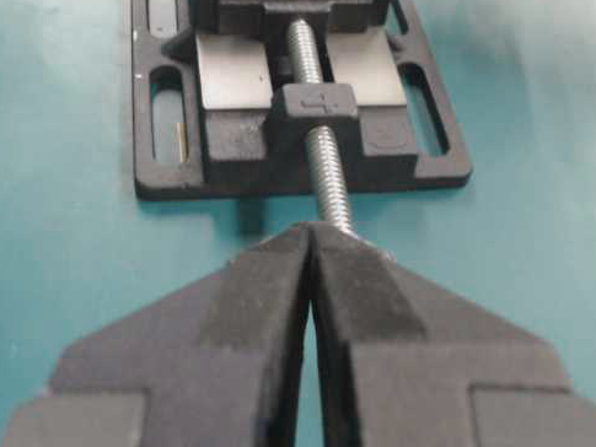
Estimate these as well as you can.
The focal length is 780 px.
the camera and point x=144, y=230 less than 200mm apart? Yes or no? No
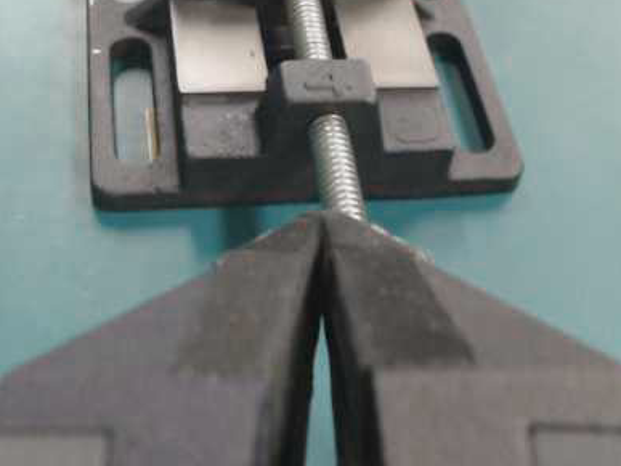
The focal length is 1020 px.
the camera and point x=10, y=179 less than 700mm apart? Yes or no? Yes
